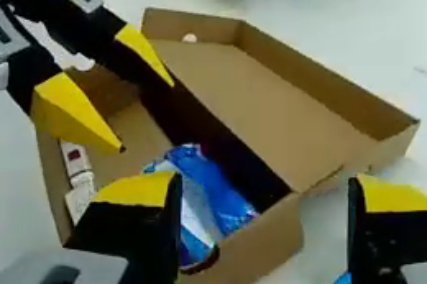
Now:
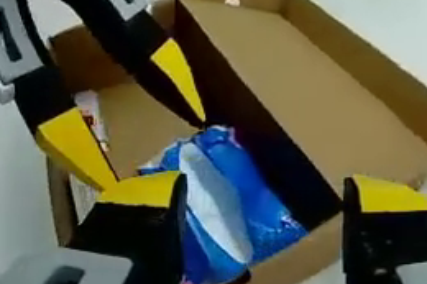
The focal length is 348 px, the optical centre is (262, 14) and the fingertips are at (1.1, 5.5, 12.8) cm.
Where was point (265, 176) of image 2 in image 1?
[229, 179]
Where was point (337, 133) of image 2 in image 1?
[289, 139]
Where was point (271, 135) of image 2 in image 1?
[232, 146]
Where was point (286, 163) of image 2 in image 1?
[246, 167]
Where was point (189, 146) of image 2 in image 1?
[163, 163]
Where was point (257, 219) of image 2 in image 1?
[224, 212]
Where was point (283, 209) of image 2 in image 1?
[247, 204]
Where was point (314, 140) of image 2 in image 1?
[268, 146]
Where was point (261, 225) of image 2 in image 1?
[228, 216]
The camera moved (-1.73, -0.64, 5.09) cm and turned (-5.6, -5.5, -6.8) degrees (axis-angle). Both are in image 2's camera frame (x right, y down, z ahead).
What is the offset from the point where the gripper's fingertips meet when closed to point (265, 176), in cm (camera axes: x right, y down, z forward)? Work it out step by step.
In image 1: (229, 179)
Lens distortion: too large to triangulate
Depth by eye ≈ 23.2 cm
Right of the camera ≈ 0.3 cm
Down from the camera ≈ 11.7 cm
From the fingertips = (right, down, depth) - fingertips = (0.3, 11.7, 23.2) - (1.1, 5.5, 12.8) = (-0.8, 6.2, 10.4) cm
Between the fingers? no
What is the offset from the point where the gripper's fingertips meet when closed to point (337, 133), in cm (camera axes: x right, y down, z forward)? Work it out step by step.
In image 1: (289, 139)
Lens distortion: too large to triangulate
Depth by eye ≈ 22.9 cm
Right of the camera ≈ 5.3 cm
Down from the camera ≈ 8.3 cm
From the fingertips = (right, down, depth) - fingertips = (5.3, 8.3, 22.9) - (1.1, 5.5, 12.8) = (4.2, 2.8, 10.1) cm
Between the fingers? no
